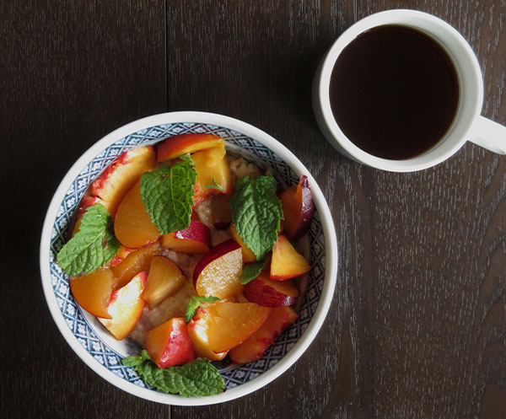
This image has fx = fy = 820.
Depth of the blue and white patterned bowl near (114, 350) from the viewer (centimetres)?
Looks like 45.6 cm.
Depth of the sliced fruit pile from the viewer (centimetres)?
Looks like 47.0 cm.
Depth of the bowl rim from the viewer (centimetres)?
Looks like 44.7 cm.
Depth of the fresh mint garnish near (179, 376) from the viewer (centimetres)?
Looks like 44.7 cm.
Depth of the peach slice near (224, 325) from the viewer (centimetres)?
Looks like 45.3 cm.
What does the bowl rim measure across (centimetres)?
Around 16.0 cm, I'd say.
